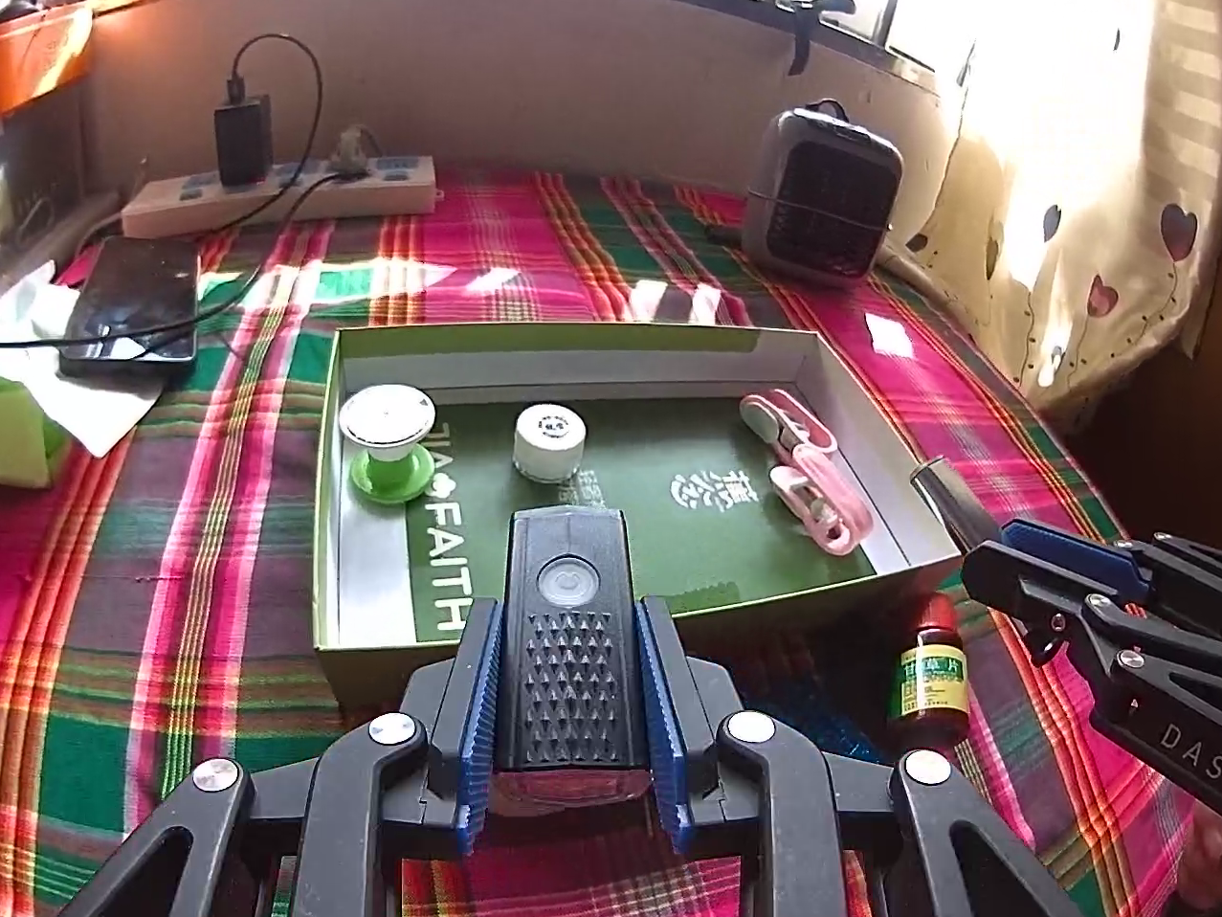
Sliding the small green-labelled bottle at pixel (933,669) toward the power strip? Push it left or right, as the camera sees it? Format: JSON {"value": "left"}
Suppose the white cap at pixel (549,439) slid a tiny bit right within the picture. Would its on-screen distance from the small green-labelled bottle at pixel (933,669) grow? Format: JSON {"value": "no"}
Because of the green box at pixel (364,655), which side of the frame is the safe lane, right or left? Format: JSON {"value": "right"}
If the photo were rotated 90 degrees clockwise, which would be further left: the power strip or the small green-labelled bottle at pixel (933,669)? Format: JSON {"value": "the small green-labelled bottle"}
To guard the power strip against a sideways collision with the white cap at pixel (549,439), on which side of the power strip should a bumper go, left or right? Format: JSON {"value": "right"}
